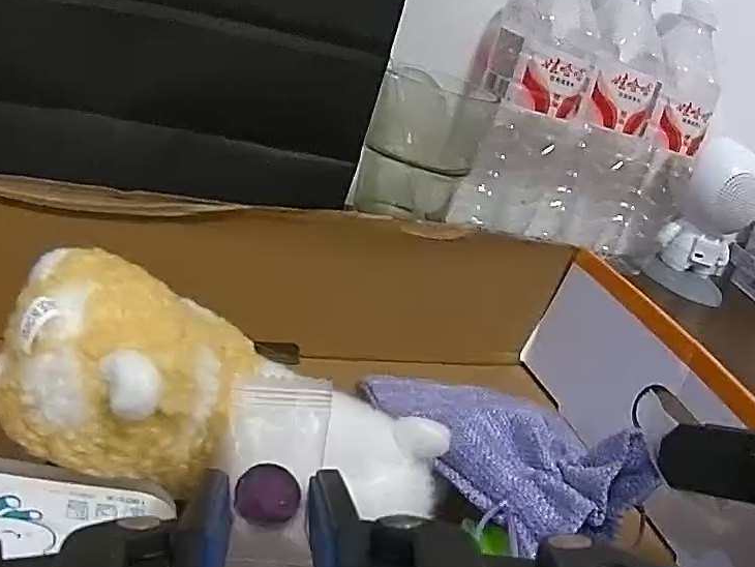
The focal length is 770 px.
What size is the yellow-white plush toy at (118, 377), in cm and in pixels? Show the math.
Physical size ≈ 5.0 cm
Edge pixels: (78, 470), (160, 283)
Apparent size = sqrt((160 - 78)^2 + (470 - 283)^2) = 204 px
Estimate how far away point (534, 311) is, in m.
0.371
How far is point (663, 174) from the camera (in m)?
0.535
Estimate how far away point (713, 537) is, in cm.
25.2
